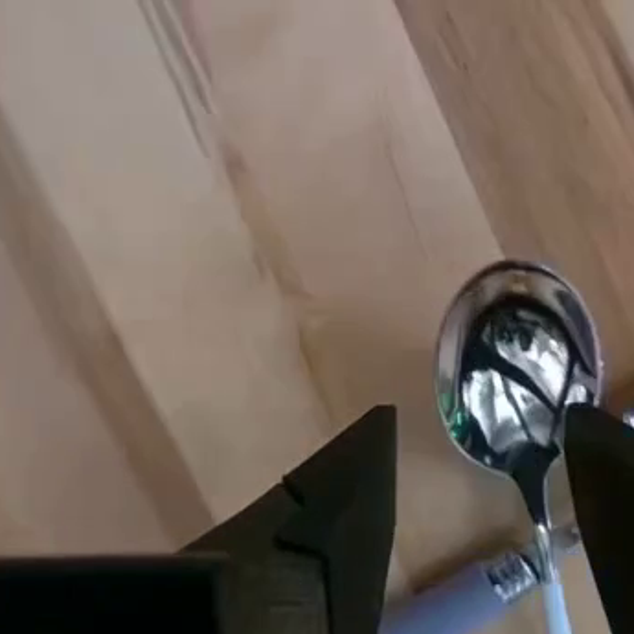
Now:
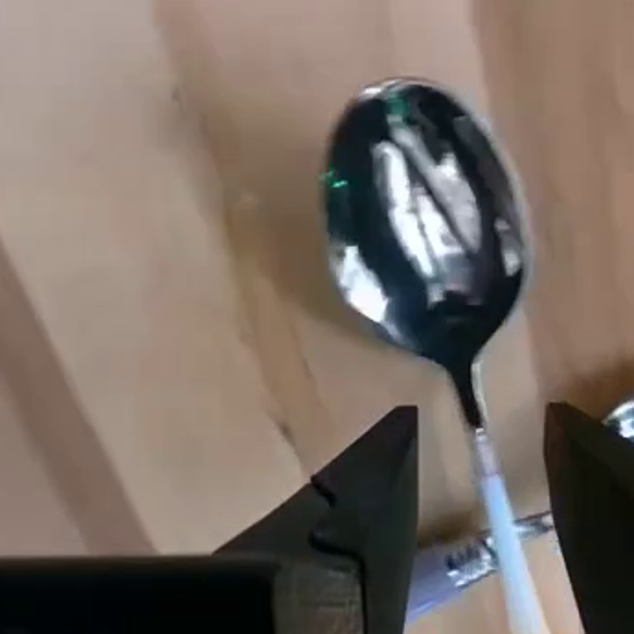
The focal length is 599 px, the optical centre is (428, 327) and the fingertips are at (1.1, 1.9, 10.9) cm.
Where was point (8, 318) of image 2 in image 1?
[150, 440]
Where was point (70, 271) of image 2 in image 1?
[195, 398]
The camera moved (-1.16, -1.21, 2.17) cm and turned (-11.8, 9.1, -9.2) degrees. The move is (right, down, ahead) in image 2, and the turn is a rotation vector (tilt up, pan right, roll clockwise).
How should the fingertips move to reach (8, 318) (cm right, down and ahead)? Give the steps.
Same point in image 1: (150, 440)
Lens distortion: small
With the camera's turn undone = (150, 440) rotated by (11.8, -9.1, 9.2) degrees = (22, 263)
Disparity in y = 263 − 318 = -55 px
Pixels from centre = 263 − 327 = -64 px
Depth = (focal length × move down − pixels from centre × move ahead) / disparity = (599 × (-1.21) − (-64) × 2.17) / (-55) = (-724.79 − (-138.88)) / (-55) = -585.91 / (-55) = 10.7 cm
Right of the camera = (x − centre x) × depth / focal length = (8 − 428) × 10.7 / 599 = -7.5 cm
Down from the camera = (y − centre y) × depth / focal length = (318 − 327) × 10.7 / 599 = -0.2 cm
From the fingertips = (right, down, depth) − fingertips = (-7.5, -0.2, 10.7) − (1.1, 1.9, 10.9) = (-8.6, -2.1, -0.2) cm
If I closed now, would that point be between the fingertips? no
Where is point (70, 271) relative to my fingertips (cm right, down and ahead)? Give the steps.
Same point in image 1: (195, 398)
Lens distortion: small
With the camera's turn undone = (195, 398) rotated by (11.8, -9.1, 9.2) degrees = (77, 226)
Disparity in y = 226 − 271 = -45 px
Pixels from centre = 226 − 327 = -101 px
Depth = (focal length × move down − pixels from centre × move ahead) / disparity = (599 × (-1.21) − (-101) × 2.17) / (-45) = (-724.79 − (-219.17)) / (-45) = -505.62 / (-45) = 11.2 cm
Right of the camera = (x − centre x) × depth / focal length = (70 − 428) × 11.2 / 599 = -6.7 cm
Down from the camera = (y − centre y) × depth / focal length = (271 − 327) × 11.2 / 599 = -1.0 cm
From the fingertips = (right, down, depth) − fingertips = (-6.7, -1.0, 11.2) − (1.1, 1.9, 10.9) = (-7.8, -2.9, 0.3) cm
If I closed now, would that point be between the fingertips? no
